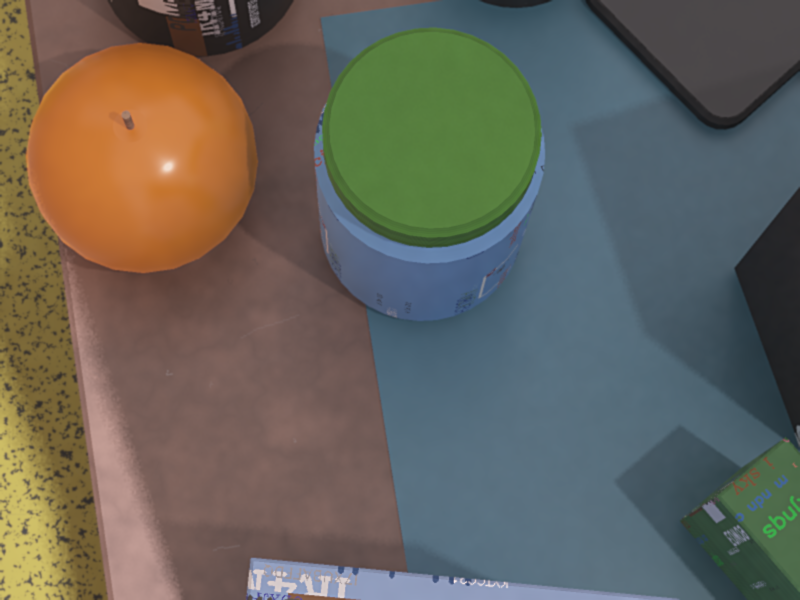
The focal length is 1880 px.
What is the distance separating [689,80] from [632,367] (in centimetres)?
9.5

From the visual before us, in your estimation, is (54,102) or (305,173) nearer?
(54,102)

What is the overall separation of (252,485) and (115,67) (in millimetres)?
135

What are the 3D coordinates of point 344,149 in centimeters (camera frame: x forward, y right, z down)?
(50.3, -1.5, -4.0)

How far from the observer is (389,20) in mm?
619

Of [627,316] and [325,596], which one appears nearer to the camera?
[325,596]

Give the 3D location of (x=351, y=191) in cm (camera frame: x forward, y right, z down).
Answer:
(50.1, -1.3, -2.9)

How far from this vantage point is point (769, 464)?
0.524 metres

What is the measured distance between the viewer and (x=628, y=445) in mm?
589

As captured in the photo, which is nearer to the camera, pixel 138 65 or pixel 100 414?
pixel 138 65

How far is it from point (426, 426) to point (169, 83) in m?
0.134

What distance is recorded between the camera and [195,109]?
54.9 cm

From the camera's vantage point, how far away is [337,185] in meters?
0.503

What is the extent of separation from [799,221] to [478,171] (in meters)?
0.092

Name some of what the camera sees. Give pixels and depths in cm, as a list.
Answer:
- jar (427, 172): 50.2 cm

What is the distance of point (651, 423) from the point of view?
591mm

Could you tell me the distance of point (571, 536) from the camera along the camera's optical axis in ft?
1.910

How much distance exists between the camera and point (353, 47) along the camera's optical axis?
61.6cm
